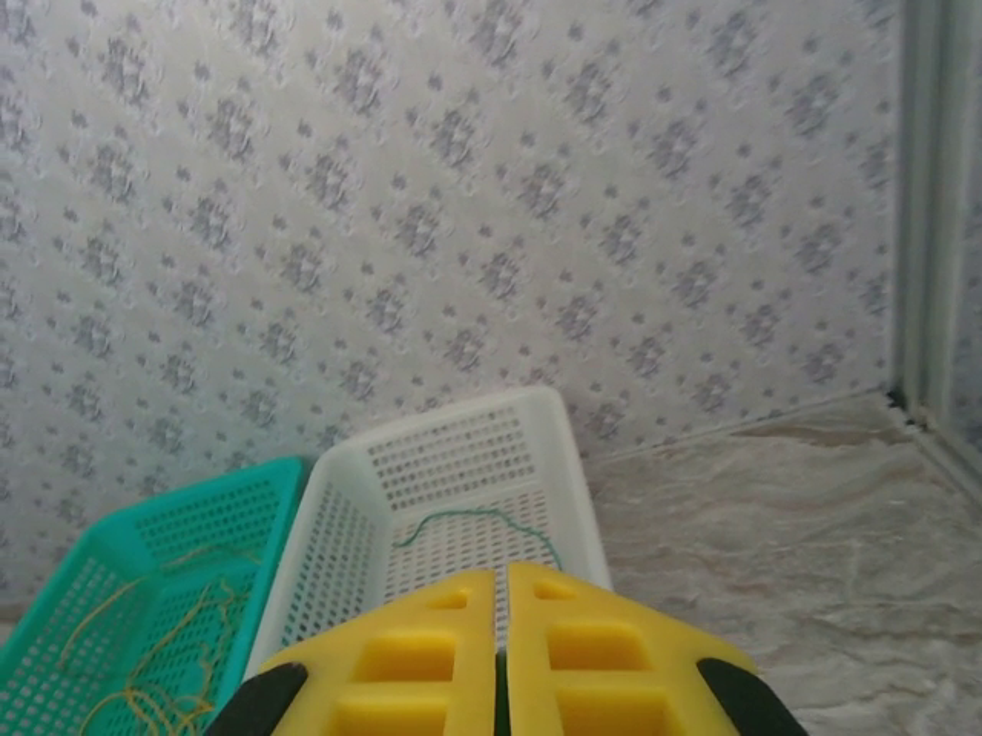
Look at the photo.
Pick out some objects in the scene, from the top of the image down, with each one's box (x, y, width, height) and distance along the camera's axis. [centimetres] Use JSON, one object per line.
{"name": "white plastic basket", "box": [246, 386, 365, 290], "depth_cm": 61.3}
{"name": "teal plastic basket", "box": [0, 458, 302, 278], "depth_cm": 67.8}
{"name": "yellow string", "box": [57, 546, 190, 190], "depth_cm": 53.6}

